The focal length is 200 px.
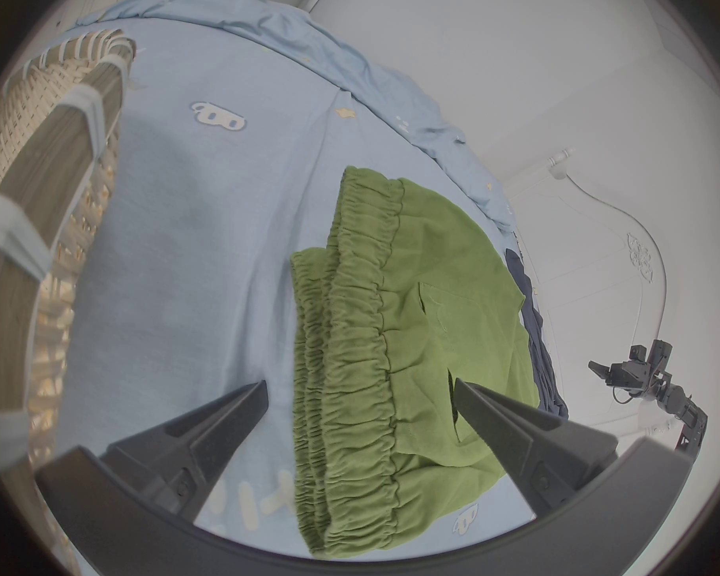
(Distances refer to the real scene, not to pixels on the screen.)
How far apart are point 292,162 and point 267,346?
139 mm

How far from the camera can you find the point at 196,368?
6.9 centimetres

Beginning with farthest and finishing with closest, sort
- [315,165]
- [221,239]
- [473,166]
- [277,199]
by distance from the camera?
[473,166], [315,165], [277,199], [221,239]

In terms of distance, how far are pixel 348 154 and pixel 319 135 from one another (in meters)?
0.04

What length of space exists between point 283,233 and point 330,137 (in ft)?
0.51

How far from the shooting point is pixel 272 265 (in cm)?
10.7

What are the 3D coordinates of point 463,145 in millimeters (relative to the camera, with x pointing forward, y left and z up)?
(518, -325, 450)

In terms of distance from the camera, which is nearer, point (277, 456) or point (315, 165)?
point (277, 456)

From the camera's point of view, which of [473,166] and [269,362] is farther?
[473,166]

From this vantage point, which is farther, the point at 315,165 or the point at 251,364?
the point at 315,165

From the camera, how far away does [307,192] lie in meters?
0.14

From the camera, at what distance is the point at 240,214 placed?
0.11 m

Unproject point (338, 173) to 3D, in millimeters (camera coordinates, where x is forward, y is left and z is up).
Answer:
(177, 21, 109)

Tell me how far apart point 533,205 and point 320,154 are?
1.24 metres

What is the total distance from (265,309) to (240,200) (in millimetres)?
70

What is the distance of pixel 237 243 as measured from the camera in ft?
0.33

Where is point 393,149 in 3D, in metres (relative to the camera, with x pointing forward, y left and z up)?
(0.293, -0.055, 0.228)

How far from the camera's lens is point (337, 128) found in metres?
0.21

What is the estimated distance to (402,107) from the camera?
13.20 inches

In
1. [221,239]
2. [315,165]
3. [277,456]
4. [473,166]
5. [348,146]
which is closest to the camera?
[277,456]

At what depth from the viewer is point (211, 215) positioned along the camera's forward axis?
0.10m

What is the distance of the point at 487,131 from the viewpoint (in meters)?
1.12

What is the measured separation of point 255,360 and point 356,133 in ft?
0.94
